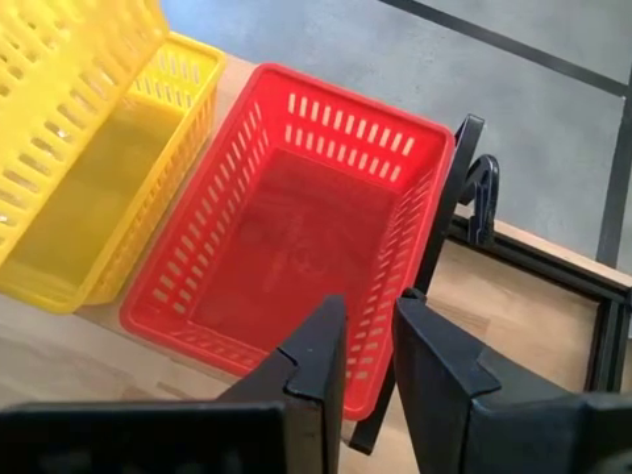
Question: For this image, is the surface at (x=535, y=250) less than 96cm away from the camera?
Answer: Yes.

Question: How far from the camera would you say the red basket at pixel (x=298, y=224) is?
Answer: 25.9cm.

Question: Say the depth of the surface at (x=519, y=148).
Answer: 148.8cm.

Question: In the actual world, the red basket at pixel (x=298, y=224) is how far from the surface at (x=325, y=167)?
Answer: 4.2cm.

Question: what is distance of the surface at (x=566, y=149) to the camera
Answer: 150.6cm.

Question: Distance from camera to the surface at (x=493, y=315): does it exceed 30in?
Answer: No.

